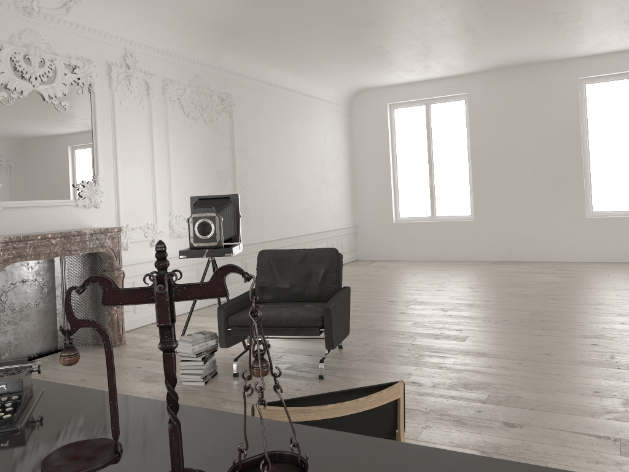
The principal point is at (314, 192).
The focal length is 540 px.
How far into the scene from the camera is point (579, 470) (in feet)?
8.98

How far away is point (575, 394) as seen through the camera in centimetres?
374

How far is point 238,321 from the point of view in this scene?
4413mm

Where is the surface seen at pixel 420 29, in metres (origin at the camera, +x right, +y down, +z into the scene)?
(1.55, -2.37, 7.92)

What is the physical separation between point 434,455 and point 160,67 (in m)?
6.68

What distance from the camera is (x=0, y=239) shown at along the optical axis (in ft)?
15.0

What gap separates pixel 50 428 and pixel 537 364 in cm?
399

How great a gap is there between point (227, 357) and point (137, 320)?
190cm

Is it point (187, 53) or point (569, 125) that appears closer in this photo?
point (187, 53)

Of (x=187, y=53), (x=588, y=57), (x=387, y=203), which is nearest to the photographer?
(x=187, y=53)

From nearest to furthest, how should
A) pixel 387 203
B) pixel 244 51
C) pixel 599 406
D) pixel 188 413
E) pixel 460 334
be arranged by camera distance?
pixel 188 413 → pixel 599 406 → pixel 460 334 → pixel 244 51 → pixel 387 203

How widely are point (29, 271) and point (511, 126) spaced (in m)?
8.86

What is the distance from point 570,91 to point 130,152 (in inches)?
319

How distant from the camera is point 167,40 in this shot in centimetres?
710

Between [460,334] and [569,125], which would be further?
[569,125]

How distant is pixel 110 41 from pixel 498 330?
535cm

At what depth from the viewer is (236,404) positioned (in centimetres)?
386

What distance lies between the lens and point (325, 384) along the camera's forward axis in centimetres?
419

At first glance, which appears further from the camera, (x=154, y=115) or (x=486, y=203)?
(x=486, y=203)

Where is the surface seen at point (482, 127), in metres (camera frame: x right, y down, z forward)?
(3.41, -1.32, 11.02)

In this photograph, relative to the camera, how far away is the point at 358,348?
5124 millimetres

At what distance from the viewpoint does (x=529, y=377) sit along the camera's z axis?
4113 millimetres

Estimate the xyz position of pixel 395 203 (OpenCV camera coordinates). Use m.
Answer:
(1.81, 0.25, 12.07)
